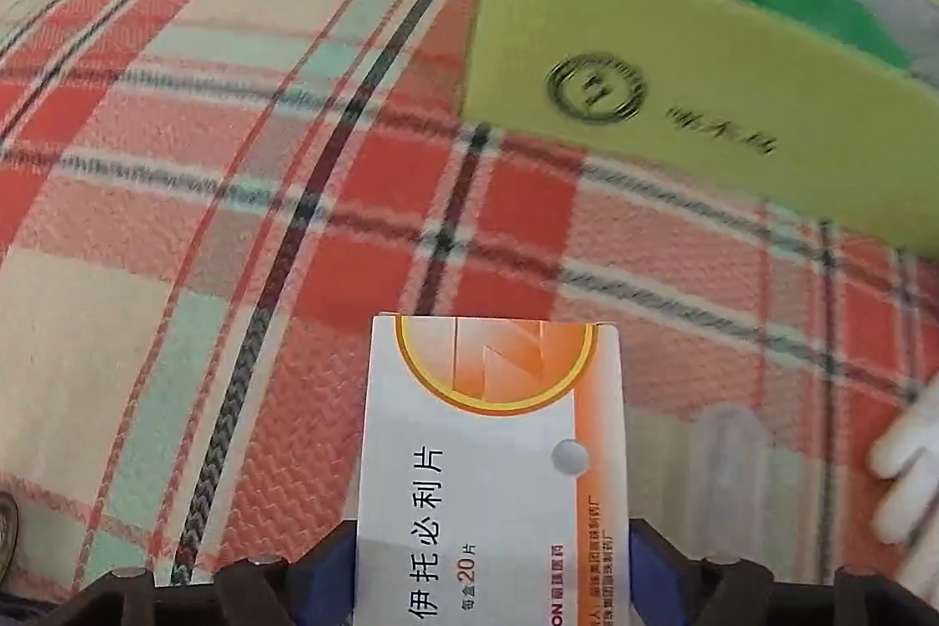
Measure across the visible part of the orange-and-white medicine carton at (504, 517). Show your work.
Actual span ~ 6.3 cm
Edges: (358, 517), (626, 517)
Apparent span = 626 - 358 = 268 px
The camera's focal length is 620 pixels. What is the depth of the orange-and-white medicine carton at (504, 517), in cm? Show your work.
Distance from the camera = focal length * actual span / apparent span = 620 * 6.3 / 268 = 14.6 cm
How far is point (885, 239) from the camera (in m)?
0.25
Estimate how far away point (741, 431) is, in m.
0.20
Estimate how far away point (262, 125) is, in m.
0.21
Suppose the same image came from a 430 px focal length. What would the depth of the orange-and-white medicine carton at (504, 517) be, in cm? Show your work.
Distance from the camera = focal length * actual span / apparent span = 430 * 6.3 / 268 = 10.1 cm
